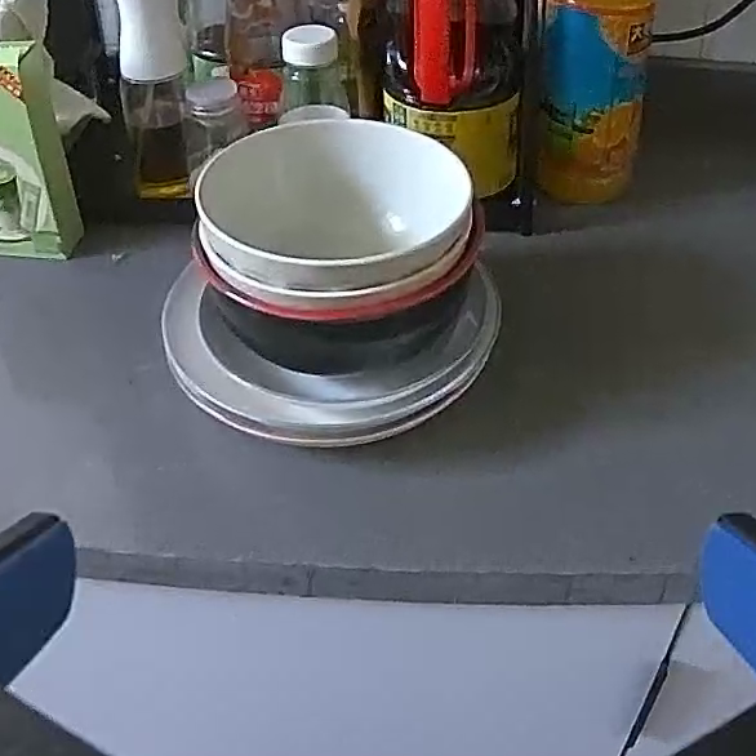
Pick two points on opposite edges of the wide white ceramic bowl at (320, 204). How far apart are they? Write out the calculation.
True span ≈ 15.7 cm
Opposite edges: (196, 208), (474, 201)
Span in the image = √((474 - 196)² + (208 - 201)²) = 278 px
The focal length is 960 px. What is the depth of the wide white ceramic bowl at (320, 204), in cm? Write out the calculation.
Distance from the camera = focal length · true span / span in the image = 960 · 15.7 / 278 = 54.2 cm
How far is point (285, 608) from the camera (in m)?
0.519
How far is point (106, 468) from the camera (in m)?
0.541
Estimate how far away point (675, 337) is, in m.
0.625
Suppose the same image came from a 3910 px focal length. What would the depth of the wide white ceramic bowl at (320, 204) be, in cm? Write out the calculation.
Distance from the camera = focal length · true span / span in the image = 3910 · 15.7 / 278 = 220.8 cm
